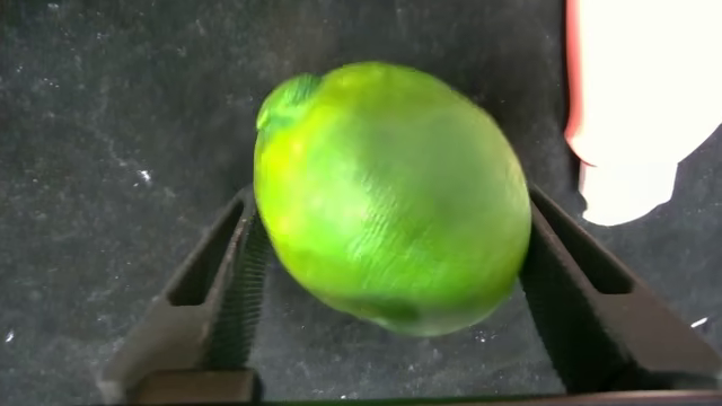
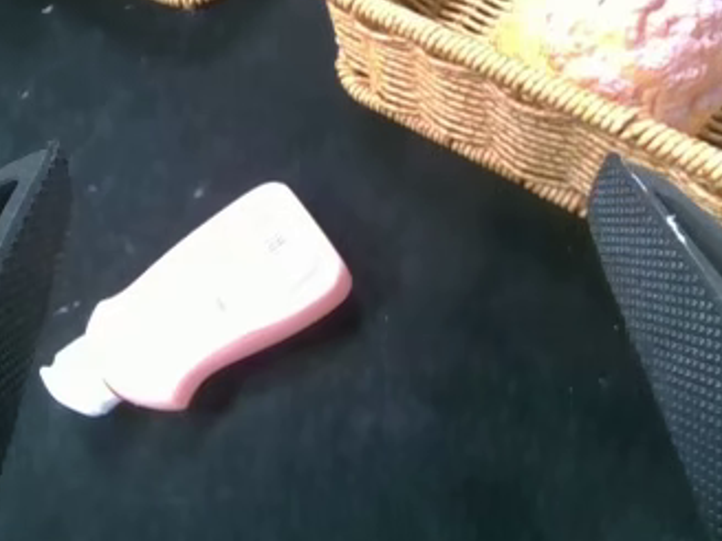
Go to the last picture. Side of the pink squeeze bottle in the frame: left.
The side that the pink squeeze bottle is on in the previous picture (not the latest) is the right.
